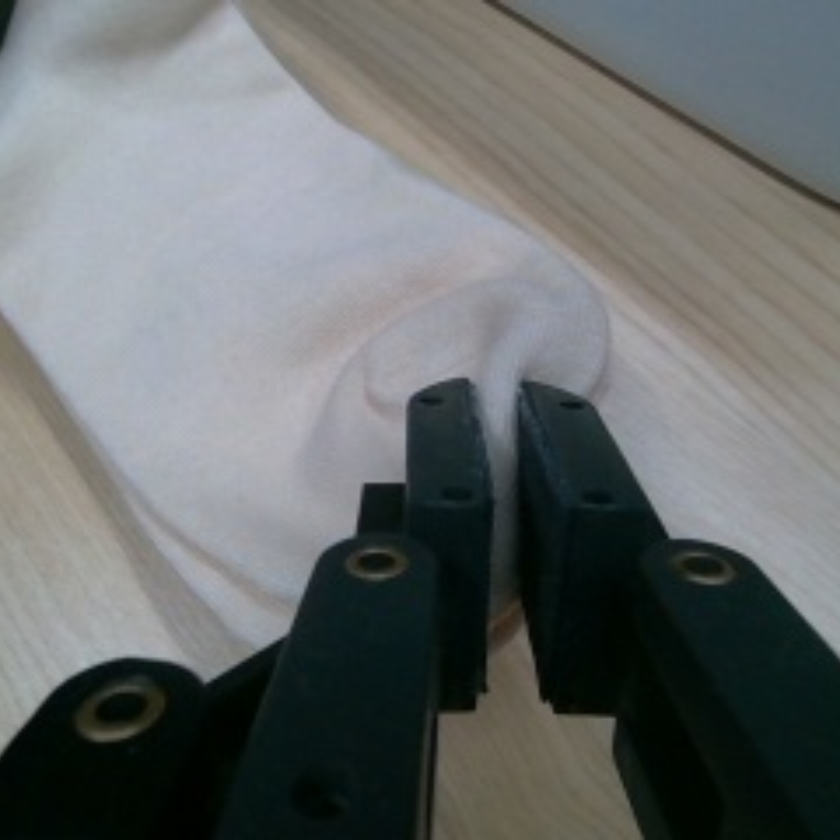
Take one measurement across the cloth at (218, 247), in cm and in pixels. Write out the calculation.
Actual size ≈ 8.2 cm
Edges: (63, 404), (340, 126)
Size in the image = √((340 − 63)² + (404 − 126)²) = 392 px
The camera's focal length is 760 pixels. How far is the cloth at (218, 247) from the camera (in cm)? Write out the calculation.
Depth = focal length × actual size / size in the image = 760 × 8.2 / 392 = 15.9 cm
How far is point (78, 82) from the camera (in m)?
0.165
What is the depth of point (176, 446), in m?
0.127
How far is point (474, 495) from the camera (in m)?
0.076
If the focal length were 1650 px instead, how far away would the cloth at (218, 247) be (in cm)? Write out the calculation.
Depth = focal length × actual size / size in the image = 1650 × 8.2 / 392 = 34.5 cm
